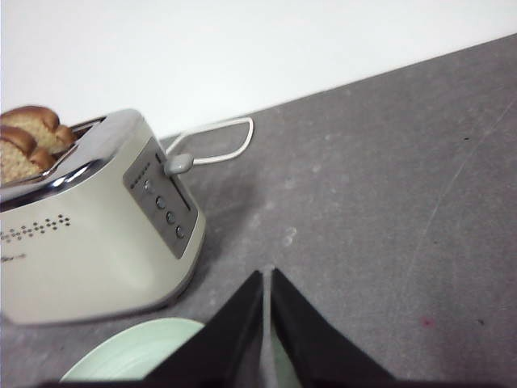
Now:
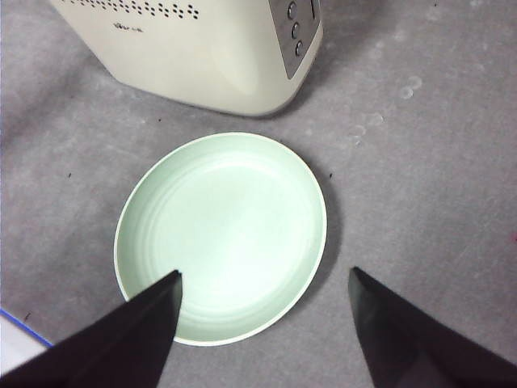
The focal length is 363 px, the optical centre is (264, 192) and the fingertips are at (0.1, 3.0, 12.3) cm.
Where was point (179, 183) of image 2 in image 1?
out of view
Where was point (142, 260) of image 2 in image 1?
out of view
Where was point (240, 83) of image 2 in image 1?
[134, 279]
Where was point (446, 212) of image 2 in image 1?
[356, 324]
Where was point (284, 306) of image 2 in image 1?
out of view
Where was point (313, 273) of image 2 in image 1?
out of view
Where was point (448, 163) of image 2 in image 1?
[340, 281]
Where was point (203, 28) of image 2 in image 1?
[79, 233]
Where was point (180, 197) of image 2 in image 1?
out of view
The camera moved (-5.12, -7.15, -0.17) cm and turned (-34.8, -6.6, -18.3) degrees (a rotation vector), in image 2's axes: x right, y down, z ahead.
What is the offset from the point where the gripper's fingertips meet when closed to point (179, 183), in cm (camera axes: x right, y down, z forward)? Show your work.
Same point in image 1: out of view, so can't triangulate
Depth by eye ≈ 37.4 cm
Right of the camera = (x - centre x) · depth / focal length = (179 - 264) · 37.4 / 363 = -8.8 cm
Down from the camera = (y - centre y) · depth / focal length = (183 - 192) · 37.4 / 363 = -0.9 cm
From the fingertips = (right, down, depth) - fingertips = (-8.8, -0.9, 37.4) - (0.1, 3.0, 12.3) = (-8.9, -3.9, 25.1) cm
Between the fingers? no
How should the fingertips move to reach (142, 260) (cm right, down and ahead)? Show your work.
Same point in image 1: out of view, so can't triangulate
Depth by eye ≈ 34.6 cm
Right of the camera = (x - centre x) · depth / focal length = (142 - 264) · 34.6 / 363 = -11.6 cm
Down from the camera = (y - centre y) · depth / focal length = (260 - 192) · 34.6 / 363 = 6.5 cm
From the fingertips = (right, down, depth) - fingertips = (-11.6, 6.5, 34.6) - (0.1, 3.0, 12.3) = (-11.7, 3.5, 22.3) cm
Between the fingers? no
